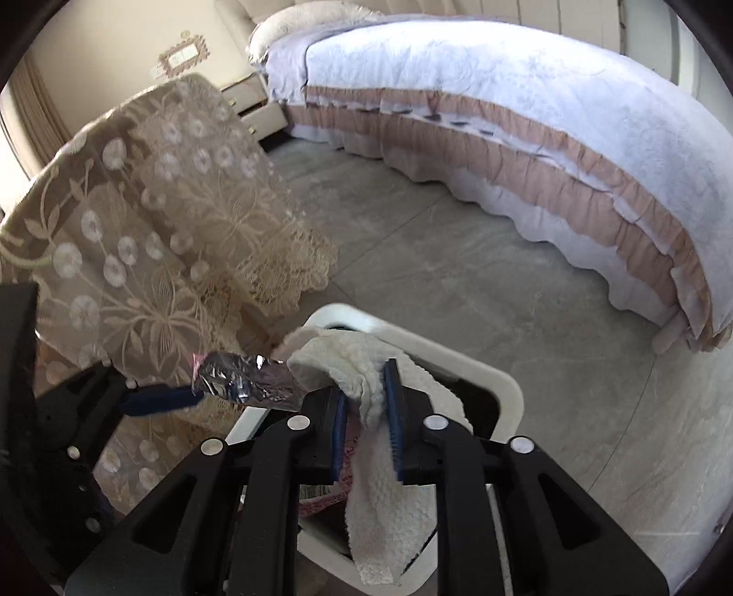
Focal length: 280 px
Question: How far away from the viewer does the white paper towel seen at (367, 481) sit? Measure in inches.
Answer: 4 inches

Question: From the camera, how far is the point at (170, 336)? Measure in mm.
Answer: 190 millimetres

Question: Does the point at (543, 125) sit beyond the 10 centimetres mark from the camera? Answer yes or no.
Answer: yes

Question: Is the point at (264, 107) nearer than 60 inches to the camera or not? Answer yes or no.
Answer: yes

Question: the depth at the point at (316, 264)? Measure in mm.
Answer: 339 millimetres

